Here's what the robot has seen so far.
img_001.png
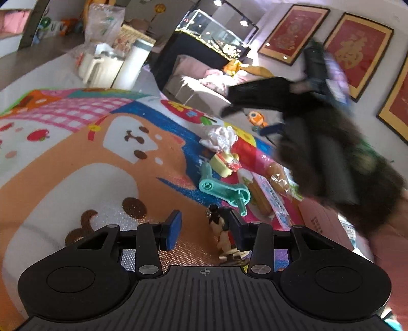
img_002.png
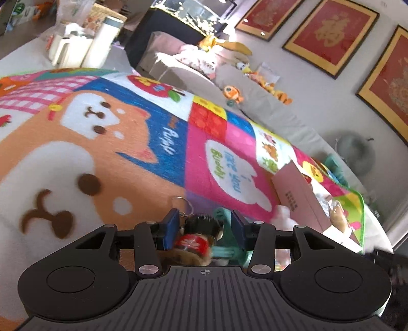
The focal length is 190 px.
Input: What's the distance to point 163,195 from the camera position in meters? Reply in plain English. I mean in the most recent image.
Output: I'd estimate 0.179 m.
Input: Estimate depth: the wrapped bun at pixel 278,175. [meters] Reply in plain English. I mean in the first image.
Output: It's 0.357 m away.
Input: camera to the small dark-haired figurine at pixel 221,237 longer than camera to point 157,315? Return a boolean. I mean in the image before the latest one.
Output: true
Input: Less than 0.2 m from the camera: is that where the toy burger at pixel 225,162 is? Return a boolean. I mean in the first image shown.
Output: false
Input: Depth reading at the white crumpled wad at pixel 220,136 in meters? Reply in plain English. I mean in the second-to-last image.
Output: 0.351 m from the camera.
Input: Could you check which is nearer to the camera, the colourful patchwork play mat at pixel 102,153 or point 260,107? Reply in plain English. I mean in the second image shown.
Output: The nearer one is the colourful patchwork play mat at pixel 102,153.
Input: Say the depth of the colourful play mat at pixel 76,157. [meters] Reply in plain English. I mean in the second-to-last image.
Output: Estimated at 0.149 m.
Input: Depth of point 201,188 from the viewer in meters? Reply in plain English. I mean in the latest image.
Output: It's 0.227 m away.
